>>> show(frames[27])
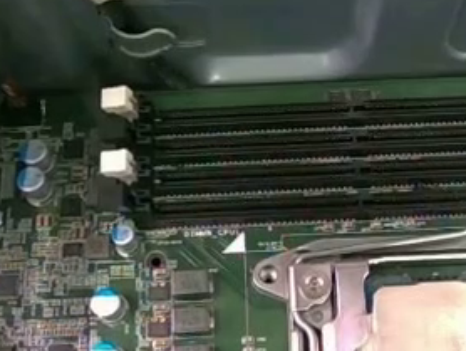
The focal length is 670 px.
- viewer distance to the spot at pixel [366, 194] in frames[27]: 7.6 inches
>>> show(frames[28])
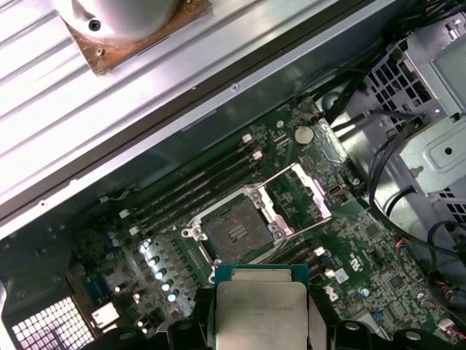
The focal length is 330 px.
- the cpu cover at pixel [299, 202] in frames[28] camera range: 13.4 inches
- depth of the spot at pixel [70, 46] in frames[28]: 14.8 inches
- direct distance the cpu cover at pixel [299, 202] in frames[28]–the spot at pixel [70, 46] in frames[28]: 12.5 inches
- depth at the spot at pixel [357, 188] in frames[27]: 7.8 inches
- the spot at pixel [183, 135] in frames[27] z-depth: 8.1 inches
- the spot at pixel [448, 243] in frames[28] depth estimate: 13.6 inches
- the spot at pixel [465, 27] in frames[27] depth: 7.6 inches
